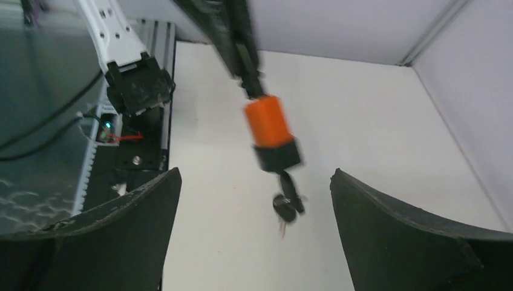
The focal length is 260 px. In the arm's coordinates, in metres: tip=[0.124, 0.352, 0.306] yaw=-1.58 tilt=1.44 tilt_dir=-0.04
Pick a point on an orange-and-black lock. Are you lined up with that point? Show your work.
Orange-and-black lock: pixel (274, 145)
Going straight down, the gripper lands at: (218, 257)
Error right in the image ≈ 0.007 m
Error up in the image ≈ 0.010 m
Image right, in the arm's axes = (cos(yaw), sin(yaw)) = (cos(-1.58), sin(-1.58)) = (-0.009, -1.000)
Image up, in the arm's axes = (-sin(yaw), cos(yaw)) = (1.000, -0.009)
Move = error right × image right + error up × image up = 0.007 × (-0.009, -1.000) + 0.010 × (1.000, -0.009) = (0.010, -0.007) m
Target = tip + move = (0.124, 0.352) + (0.010, -0.007) = (0.134, 0.345) m
Distance to move = √(0.010² + (-0.007)²) = 0.012 m
Lined up (within 0.02 m)? 0.012 < 0.02, so yes
